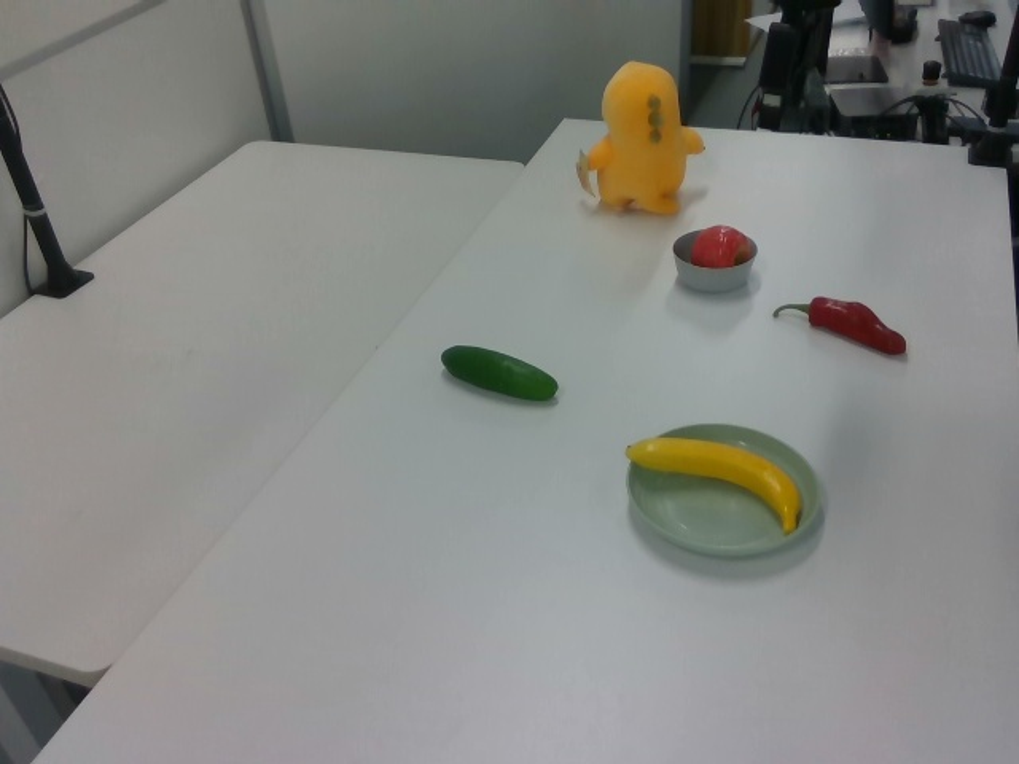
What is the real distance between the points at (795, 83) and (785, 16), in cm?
11.6
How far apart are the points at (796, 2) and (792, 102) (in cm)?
14.2
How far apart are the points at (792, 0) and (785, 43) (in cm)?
4.6
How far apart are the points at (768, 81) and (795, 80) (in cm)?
11.8
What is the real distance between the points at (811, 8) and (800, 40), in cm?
3.3
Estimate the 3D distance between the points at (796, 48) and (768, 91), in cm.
5.2
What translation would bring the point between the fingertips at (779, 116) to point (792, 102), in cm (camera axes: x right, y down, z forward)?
2.2, -2.4, 3.0
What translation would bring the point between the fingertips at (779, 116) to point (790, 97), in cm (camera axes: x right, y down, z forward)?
2.0, -2.8, 2.8
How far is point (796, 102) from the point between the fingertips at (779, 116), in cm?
4.4
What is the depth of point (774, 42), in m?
0.92
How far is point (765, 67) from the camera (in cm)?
93.4
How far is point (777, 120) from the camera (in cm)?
97.5
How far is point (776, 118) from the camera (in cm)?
97.2
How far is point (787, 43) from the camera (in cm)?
91.8
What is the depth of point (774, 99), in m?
0.96
